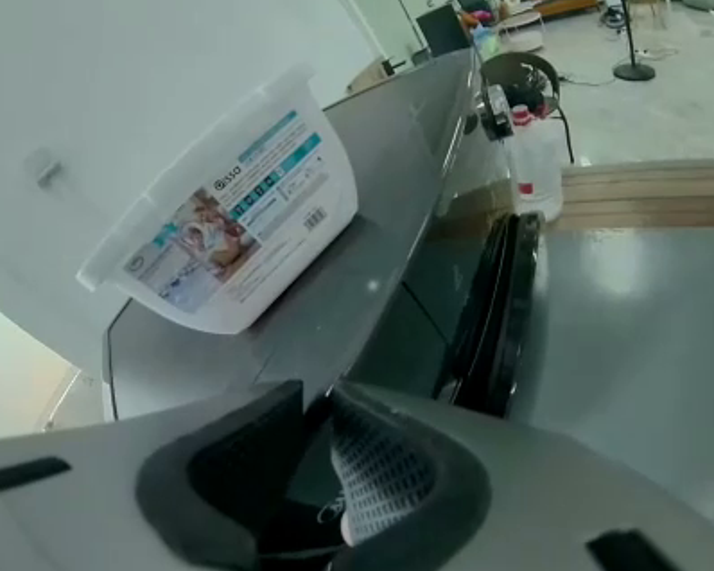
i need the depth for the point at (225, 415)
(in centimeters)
Maybe 7 cm.
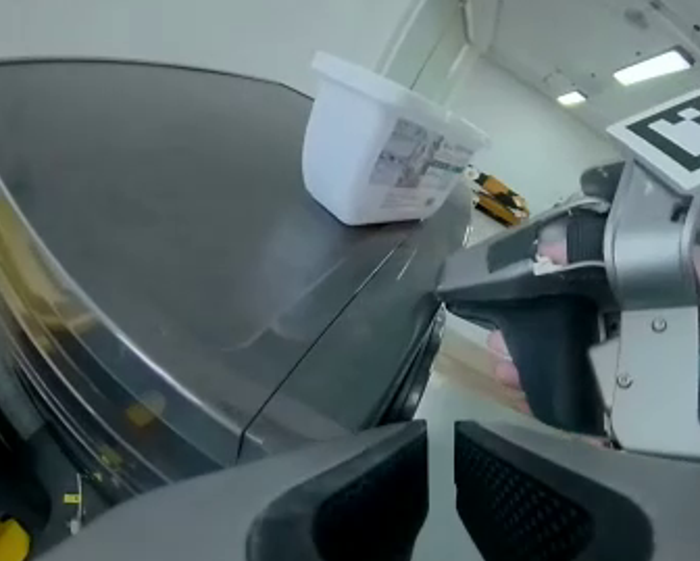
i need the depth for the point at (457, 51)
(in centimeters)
Maybe 377 cm.
